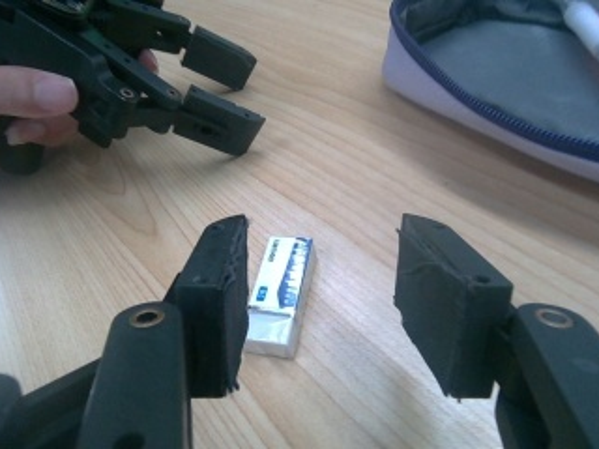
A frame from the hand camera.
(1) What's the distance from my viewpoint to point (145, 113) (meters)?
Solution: 0.170 meters.
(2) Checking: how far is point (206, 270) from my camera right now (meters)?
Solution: 0.076 meters.
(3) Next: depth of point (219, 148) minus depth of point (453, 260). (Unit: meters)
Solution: 0.123 meters.
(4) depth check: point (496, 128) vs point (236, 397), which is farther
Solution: Point (496, 128).
